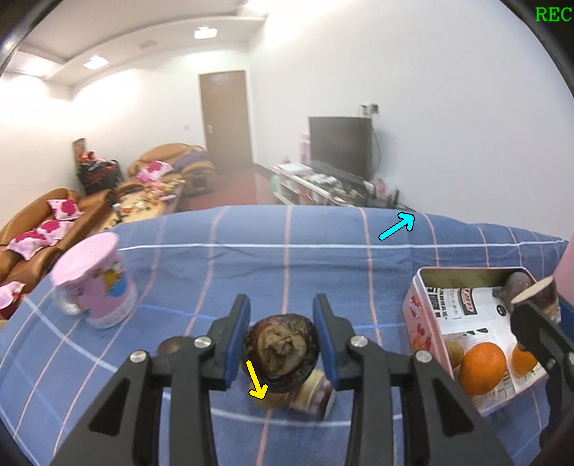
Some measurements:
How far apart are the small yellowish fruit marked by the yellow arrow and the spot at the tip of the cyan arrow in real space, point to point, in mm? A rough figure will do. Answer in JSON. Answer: {"estimate_mm": 263}
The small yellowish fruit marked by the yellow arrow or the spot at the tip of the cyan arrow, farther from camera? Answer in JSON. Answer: {"estimate": "spot at the tip of the cyan arrow"}
